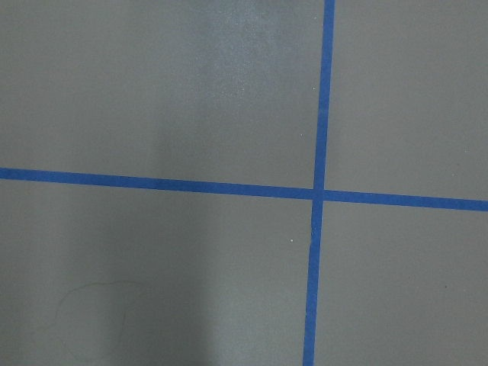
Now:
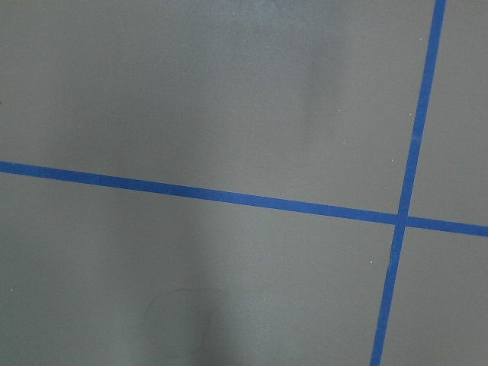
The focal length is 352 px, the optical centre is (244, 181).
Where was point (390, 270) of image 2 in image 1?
[313, 247]
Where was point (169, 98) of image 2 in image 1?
[75, 89]
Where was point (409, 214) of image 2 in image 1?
[325, 188]
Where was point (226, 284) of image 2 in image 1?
[143, 274]
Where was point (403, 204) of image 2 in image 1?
[318, 178]
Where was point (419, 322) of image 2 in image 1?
[351, 302]
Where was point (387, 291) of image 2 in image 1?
[313, 270]
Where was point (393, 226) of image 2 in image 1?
[310, 202]
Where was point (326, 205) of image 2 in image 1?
[240, 184]
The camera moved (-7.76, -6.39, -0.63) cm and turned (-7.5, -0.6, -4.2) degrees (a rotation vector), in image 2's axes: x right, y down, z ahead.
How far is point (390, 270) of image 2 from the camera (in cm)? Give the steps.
In image 1: (313, 247)
Lens distortion: small
Without the rotation = (313, 247) rotated by (7.5, 0.6, 4.2) degrees = (312, 205)
Shift in x = 312 - 390 = -78 px
Pixels from centre = 312 - 244 = 68 px
Depth = (focal length * move right - pixels from centre * move ahead) / shift = (352 * (-7.76) - 68 * (-0.63)) / (-78) = (-2731.52 - (-42.84)) / (-78) = -2688.68 / (-78) = 34.5 cm
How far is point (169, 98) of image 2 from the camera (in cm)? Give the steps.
In image 1: (75, 89)
Lens distortion: small
Without the rotation = (75, 89) rotated by (7.5, 0.6, 4.2) degrees = (81, 26)
Shift in x = 81 - 169 = -88 px
Pixels from centre = 81 - 244 = -163 px
Depth = (focal length * move right - pixels from centre * move ahead) / shift = (352 * (-7.76) - (-163) * (-0.63)) / (-88) = (-2731.52 - 102.69) / (-88) = -2834.21 / (-88) = 32.2 cm
